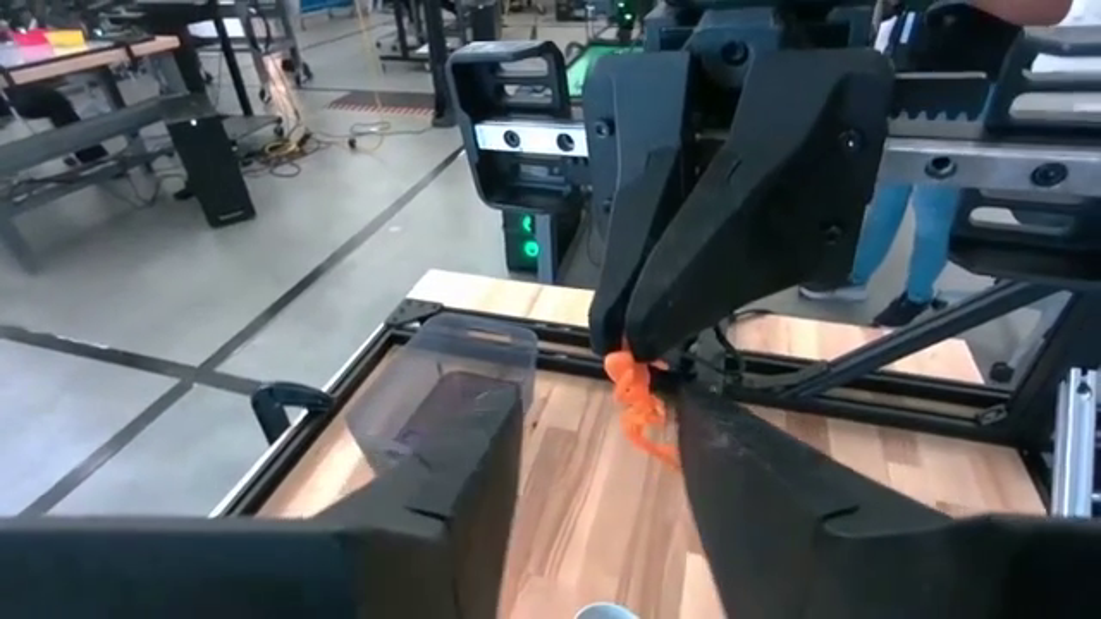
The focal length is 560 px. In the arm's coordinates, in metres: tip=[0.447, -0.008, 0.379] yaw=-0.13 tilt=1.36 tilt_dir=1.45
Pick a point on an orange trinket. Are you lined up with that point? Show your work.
Orange trinket: pixel (644, 410)
Going straight down, the gripper lands: below the picture
Offset right in the picture ≈ 0.008 m
Offset up in the picture ≈ 0.002 m
Picture right, in the arm's axes = (cos(yaw), sin(yaw)) = (cos(-0.13), sin(-0.13)) = (0.992, -0.130)
Picture up, in the arm's axes = (-sin(yaw), cos(yaw)) = (0.130, 0.992)
Move = offset right · picture right + offset up · picture up = 0.008 · (0.992, -0.130) + 0.002 · (0.130, 0.992) = (0.008, 0.001) m
Goal = tip + move = (0.447, -0.008) + (0.008, 0.001) = (0.455, -0.007) m
Length of the move = √(0.008² + 0.001²) = 0.008 m
Lined up (within 0.02 m)? 0.008 < 0.02, so yes
